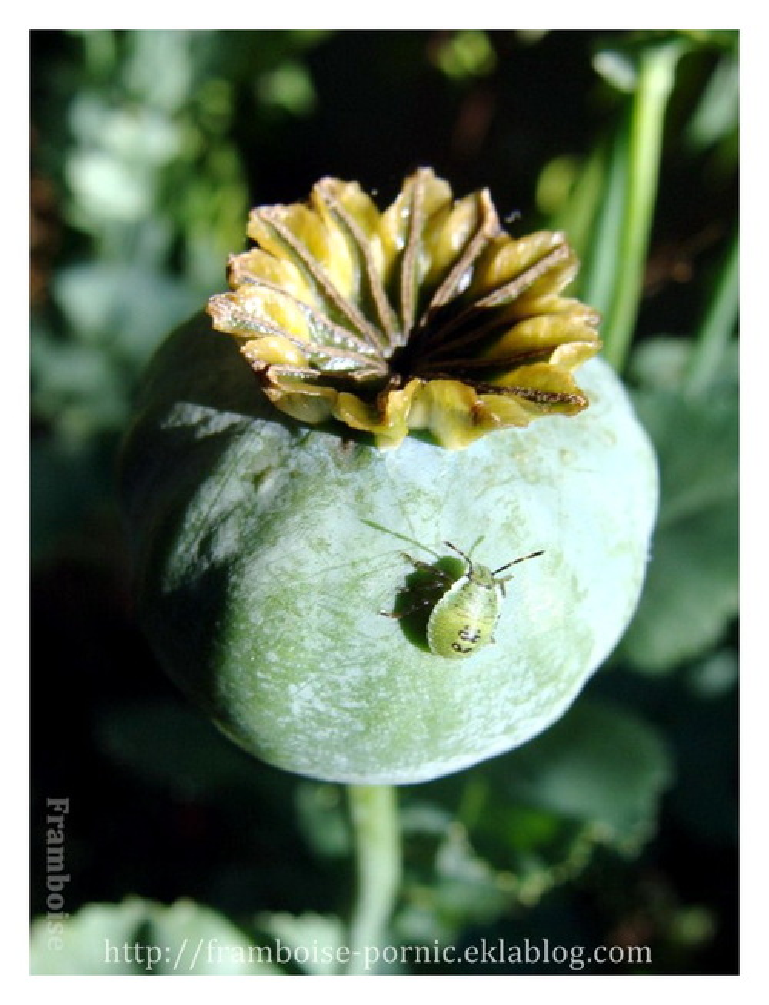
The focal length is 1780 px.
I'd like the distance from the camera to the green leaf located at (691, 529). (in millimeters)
236mm
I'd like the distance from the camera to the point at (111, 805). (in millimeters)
271mm
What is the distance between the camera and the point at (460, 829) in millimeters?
245mm
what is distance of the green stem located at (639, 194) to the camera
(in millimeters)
213mm
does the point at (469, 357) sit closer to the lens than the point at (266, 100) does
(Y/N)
Y
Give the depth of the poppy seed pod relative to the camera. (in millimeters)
158mm
